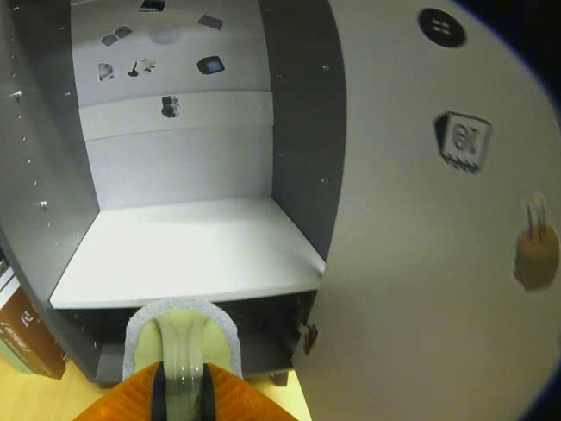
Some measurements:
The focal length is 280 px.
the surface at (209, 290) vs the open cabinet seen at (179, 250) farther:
open cabinet seen at (179, 250)
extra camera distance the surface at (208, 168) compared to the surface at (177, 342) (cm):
38.1
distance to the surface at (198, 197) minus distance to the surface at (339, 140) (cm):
21.6
